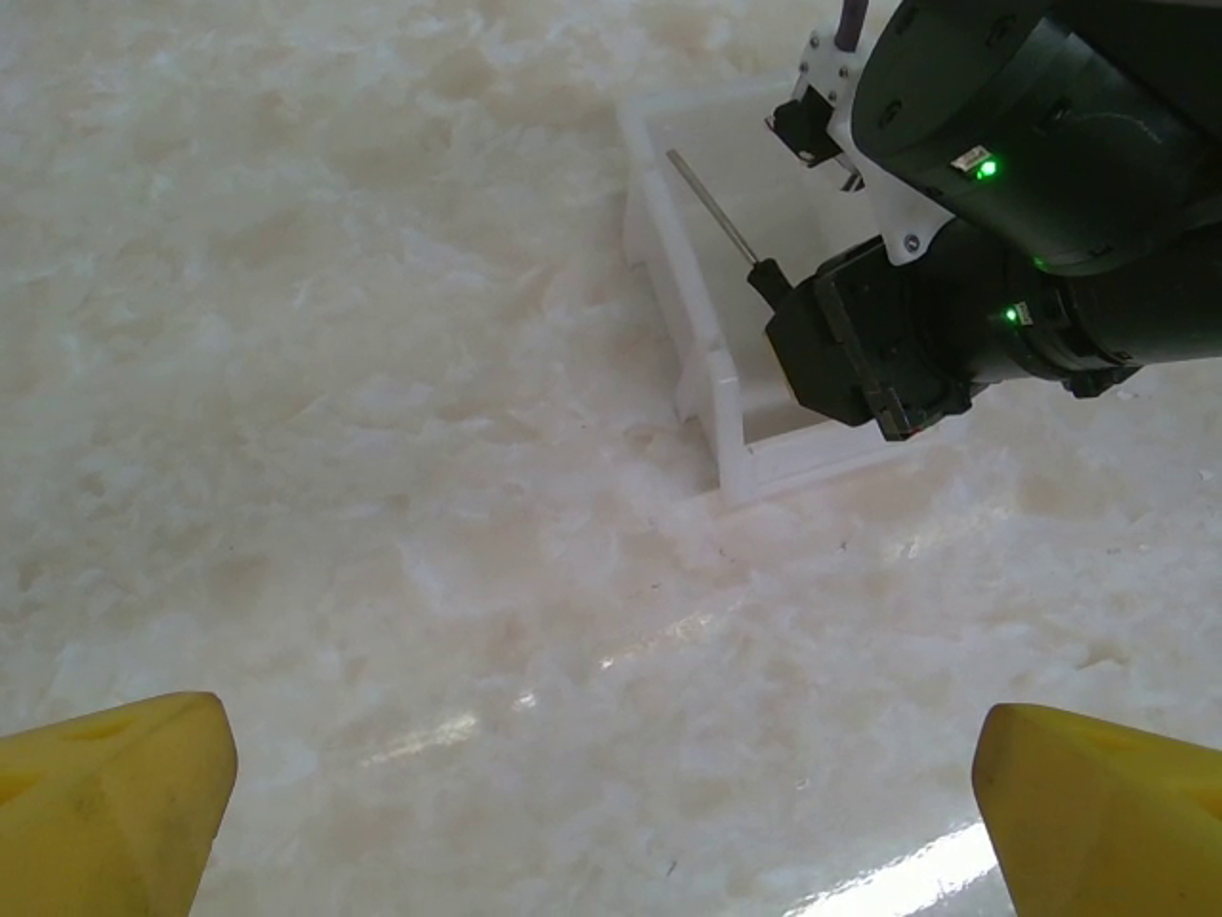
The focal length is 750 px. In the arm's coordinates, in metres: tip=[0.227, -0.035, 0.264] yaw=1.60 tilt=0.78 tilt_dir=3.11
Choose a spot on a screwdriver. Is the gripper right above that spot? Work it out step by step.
Screwdriver: at (766, 277)
Spot straight below the gripper: (572, 721)
Offset right in the image ~ 0.085 m
Offset up in the image ~ 0.192 m
Image right, in the arm's axes = (cos(yaw), sin(yaw)) = (cos(1.60), sin(1.60)) = (-0.029, 1.000)
Image up, in the arm's axes = (-sin(yaw), cos(yaw)) = (-1.000, -0.029)
Move = offset right * image right + offset up * image up = 0.085 * (-0.029, 1.000) + 0.192 * (-1.000, -0.029) = (-0.194, 0.079) m
Goal = tip + move = (0.227, -0.035) + (-0.194, 0.079) = (0.033, 0.044) m
Distance to move = sqrt((-0.194)**2 + 0.079**2) = 0.209 m
Lined up (within 0.02 m)? 0.209 >= 0.02, so no
